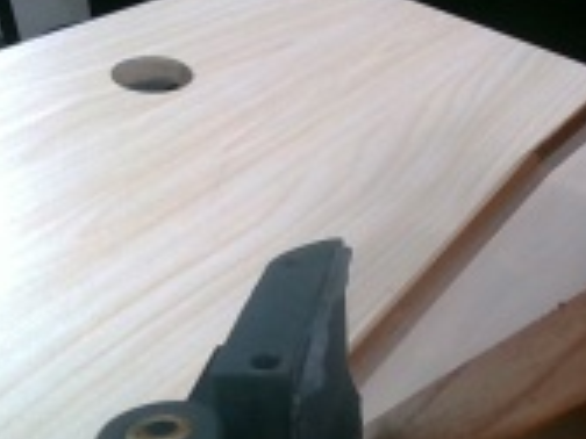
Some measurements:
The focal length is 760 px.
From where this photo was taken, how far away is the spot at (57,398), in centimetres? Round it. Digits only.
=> 30
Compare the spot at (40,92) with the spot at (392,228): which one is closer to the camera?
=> spot at (392,228)
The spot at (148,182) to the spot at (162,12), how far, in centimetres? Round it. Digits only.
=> 22
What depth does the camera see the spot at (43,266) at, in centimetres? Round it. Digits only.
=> 36
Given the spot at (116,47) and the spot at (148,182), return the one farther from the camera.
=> spot at (116,47)
